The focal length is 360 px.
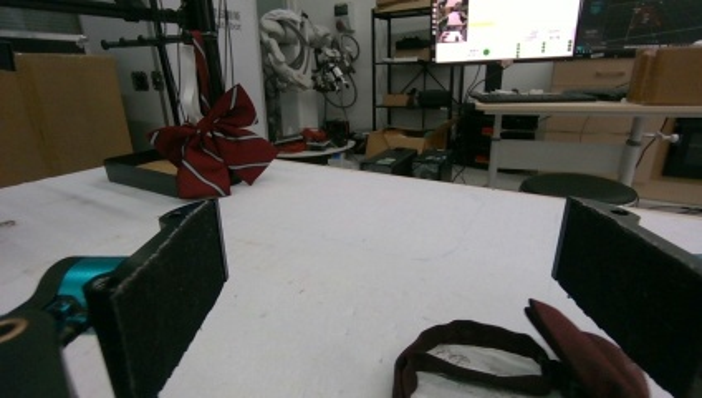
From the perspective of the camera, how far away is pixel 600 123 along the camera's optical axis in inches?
84.24

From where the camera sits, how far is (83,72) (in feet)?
5.45

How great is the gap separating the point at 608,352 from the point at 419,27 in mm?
3369

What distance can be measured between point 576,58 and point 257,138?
1.62 meters

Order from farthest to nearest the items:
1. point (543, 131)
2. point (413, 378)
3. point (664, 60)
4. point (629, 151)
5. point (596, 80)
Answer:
point (543, 131) → point (596, 80) → point (629, 151) → point (664, 60) → point (413, 378)

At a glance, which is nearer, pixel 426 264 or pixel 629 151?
pixel 426 264

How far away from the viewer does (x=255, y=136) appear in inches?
18.13

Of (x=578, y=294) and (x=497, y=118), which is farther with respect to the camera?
(x=497, y=118)

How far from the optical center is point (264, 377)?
0.18 metres

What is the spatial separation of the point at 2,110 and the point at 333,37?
2.49 m

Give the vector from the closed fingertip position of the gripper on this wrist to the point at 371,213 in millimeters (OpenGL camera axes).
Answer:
(12, -9, -265)

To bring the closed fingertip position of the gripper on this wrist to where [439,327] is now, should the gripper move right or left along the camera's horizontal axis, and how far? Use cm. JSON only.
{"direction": "right", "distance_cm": 3.8}

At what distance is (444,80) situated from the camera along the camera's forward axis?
123.42 inches

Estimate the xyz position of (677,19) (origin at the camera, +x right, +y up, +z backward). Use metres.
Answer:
(1.240, 0.679, -1.362)

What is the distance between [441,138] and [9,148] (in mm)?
2487

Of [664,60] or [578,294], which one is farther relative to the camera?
[664,60]

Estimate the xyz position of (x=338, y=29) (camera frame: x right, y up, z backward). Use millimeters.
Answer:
(-121, 1606, -3412)

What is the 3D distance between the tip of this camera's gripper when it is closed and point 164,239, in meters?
0.06

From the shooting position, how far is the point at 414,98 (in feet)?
10.13

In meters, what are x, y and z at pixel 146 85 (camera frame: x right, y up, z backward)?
(-1.206, 0.663, -2.106)

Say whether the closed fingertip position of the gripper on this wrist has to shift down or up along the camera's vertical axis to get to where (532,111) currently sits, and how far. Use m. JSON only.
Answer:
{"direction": "up", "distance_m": 0.318}

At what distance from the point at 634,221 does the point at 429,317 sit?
0.519 feet

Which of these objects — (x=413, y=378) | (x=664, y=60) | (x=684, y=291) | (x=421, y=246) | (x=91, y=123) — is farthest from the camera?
(x=91, y=123)

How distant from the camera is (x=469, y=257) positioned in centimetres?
28.3

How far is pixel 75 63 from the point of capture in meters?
1.63

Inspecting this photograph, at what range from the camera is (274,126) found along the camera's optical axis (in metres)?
3.14

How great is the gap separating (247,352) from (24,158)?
6.427 ft
